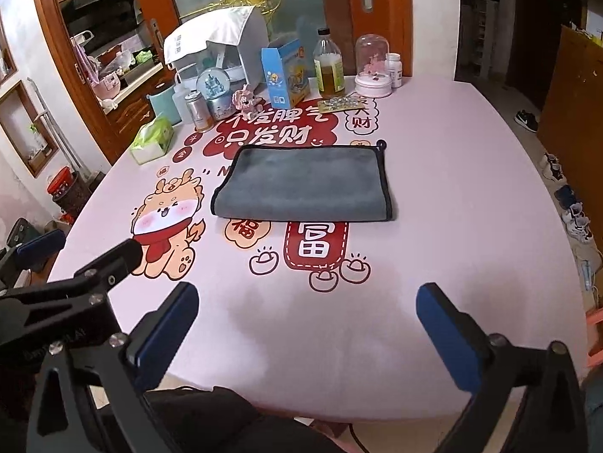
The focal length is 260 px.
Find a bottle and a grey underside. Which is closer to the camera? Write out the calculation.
Bottle: at (328, 60), depth ≈ 58.5 cm
Grey underside: at (323, 183), depth ≈ 44.7 cm
Comparison: 44.7 < 58.5
Closer to the camera: grey underside
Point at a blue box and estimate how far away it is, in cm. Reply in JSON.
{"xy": [283, 62], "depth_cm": 56.3}
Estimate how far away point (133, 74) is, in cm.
138.3
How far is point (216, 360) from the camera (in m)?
0.283
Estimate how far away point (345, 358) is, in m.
0.270
